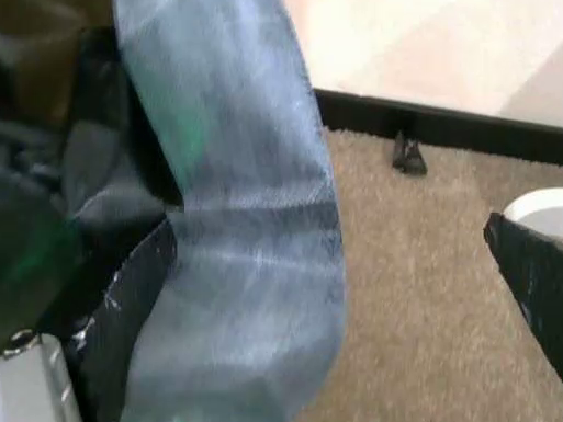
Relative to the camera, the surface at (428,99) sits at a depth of 516 millimetres.
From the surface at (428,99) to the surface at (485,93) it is 80 millimetres.
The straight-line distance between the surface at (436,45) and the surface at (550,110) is 202 millimetres.
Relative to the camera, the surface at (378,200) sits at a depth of 496 millimetres.
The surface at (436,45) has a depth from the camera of 466 millimetres.
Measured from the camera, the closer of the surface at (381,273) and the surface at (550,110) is the surface at (381,273).
